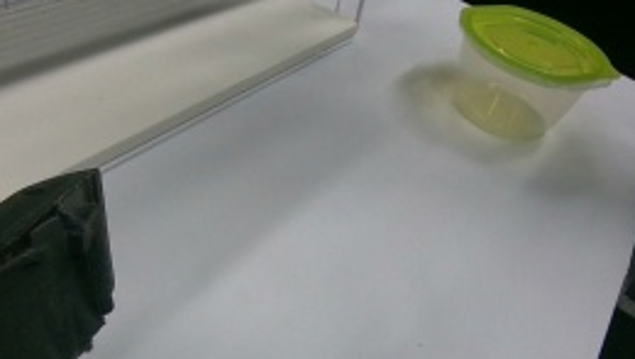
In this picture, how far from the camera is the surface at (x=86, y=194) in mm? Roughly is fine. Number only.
82
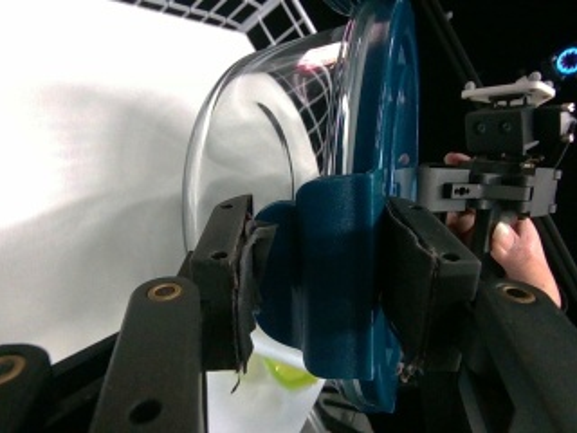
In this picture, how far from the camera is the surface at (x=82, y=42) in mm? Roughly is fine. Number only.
365
